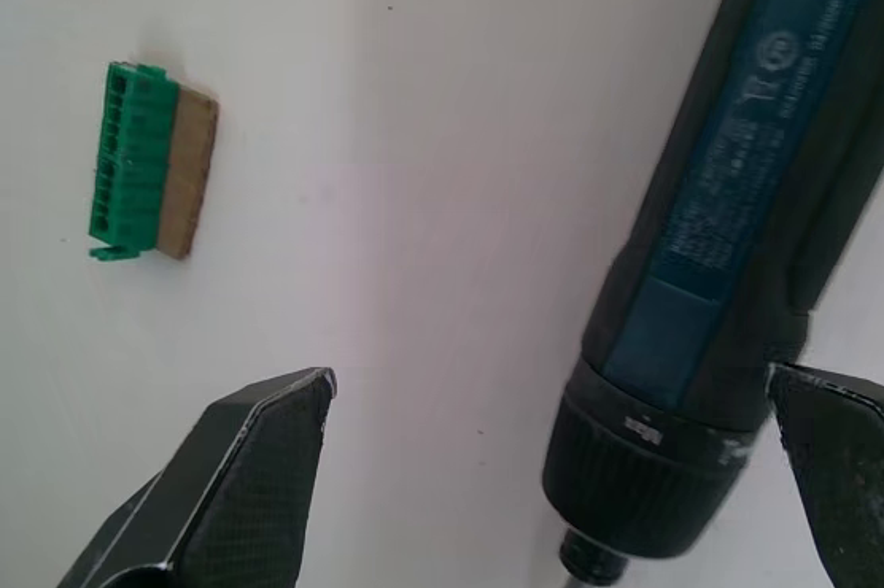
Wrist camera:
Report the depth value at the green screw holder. 7 inches
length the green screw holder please 2 inches
